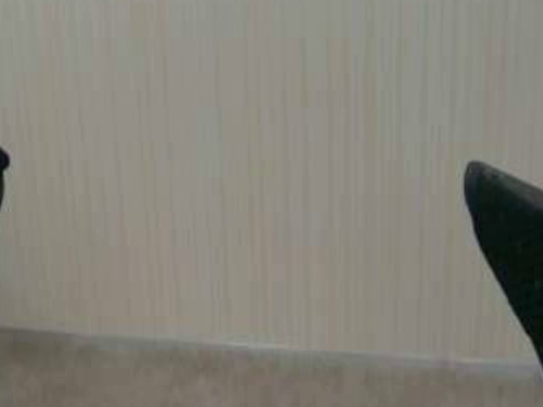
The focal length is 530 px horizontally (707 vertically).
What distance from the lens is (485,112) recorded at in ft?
2.72

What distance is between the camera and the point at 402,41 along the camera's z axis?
820 mm

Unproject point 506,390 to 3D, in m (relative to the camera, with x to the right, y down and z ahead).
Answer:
(0.346, 0.209, 0.854)

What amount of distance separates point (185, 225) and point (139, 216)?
0.08 metres

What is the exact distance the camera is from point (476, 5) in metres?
0.80

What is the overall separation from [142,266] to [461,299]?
0.53 metres

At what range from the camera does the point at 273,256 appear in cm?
90.6

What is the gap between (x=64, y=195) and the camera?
0.92 metres

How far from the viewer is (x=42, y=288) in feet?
3.17

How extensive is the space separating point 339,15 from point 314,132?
139 mm

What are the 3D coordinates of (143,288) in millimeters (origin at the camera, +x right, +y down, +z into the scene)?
(-232, 115, 943)

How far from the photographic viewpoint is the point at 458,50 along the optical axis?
81.5 cm

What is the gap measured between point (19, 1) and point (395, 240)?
69.7 centimetres

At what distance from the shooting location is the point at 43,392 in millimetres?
840

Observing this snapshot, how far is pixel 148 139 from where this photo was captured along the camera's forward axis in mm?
888

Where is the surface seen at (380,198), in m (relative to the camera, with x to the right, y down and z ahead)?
(0.167, -0.007, 0.868)

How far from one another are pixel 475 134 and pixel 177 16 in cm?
47.4

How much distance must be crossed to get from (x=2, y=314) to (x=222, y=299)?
44.7 cm
